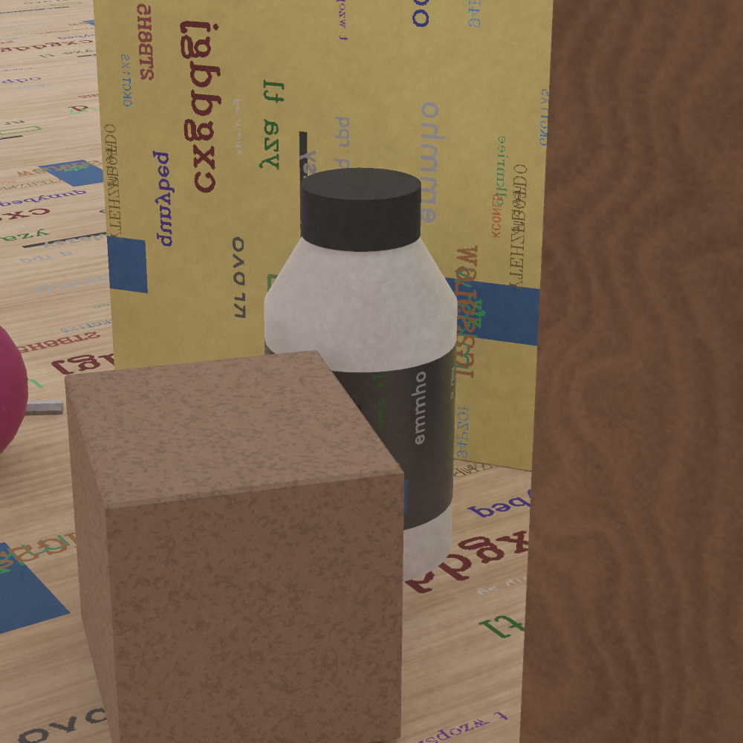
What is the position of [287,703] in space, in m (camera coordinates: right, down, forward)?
(-0.018, 0.070, 0.346)

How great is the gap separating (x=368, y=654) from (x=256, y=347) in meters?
0.173

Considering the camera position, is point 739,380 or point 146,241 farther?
point 146,241

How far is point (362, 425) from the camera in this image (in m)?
0.354

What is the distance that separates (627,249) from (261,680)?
0.472 feet

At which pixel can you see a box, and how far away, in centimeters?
(237,553), 33.0 centimeters

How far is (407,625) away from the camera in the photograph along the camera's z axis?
15.86 inches

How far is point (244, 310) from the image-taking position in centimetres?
50.0

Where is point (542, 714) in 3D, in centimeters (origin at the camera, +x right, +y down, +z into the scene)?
(2.9, 5.8, 27.7)

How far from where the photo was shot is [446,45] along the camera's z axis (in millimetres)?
447

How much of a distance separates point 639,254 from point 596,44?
0.102 ft

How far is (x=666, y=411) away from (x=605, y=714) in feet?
0.184

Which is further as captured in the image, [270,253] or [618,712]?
[270,253]

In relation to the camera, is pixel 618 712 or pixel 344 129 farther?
pixel 344 129

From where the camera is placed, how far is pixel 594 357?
0.250 meters

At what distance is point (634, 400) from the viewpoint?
9.80 inches

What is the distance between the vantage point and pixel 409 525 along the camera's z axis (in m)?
0.418

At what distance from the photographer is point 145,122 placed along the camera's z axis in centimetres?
48.9
